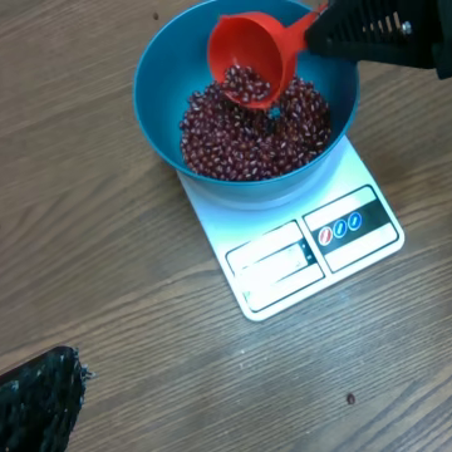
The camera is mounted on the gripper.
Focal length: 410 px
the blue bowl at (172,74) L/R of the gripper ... left
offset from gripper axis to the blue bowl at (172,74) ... 3.6 inches left, 1.5 inches up
